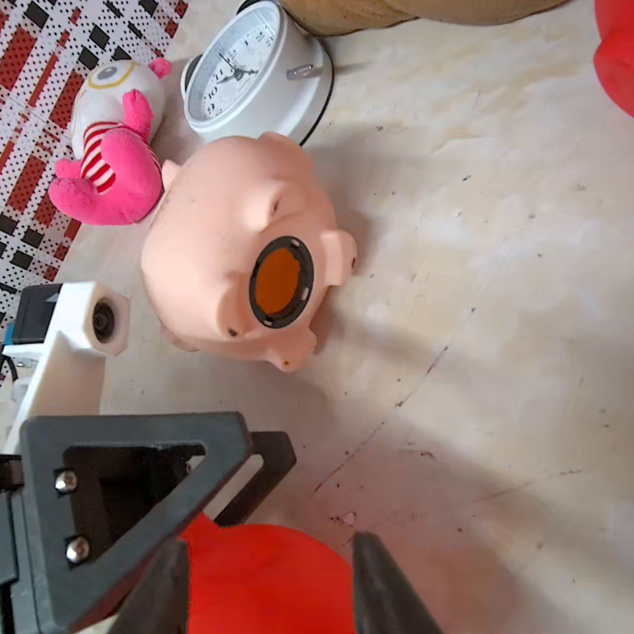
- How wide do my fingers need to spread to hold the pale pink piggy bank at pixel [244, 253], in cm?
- 10.7cm.
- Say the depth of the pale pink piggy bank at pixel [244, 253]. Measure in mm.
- 209mm.
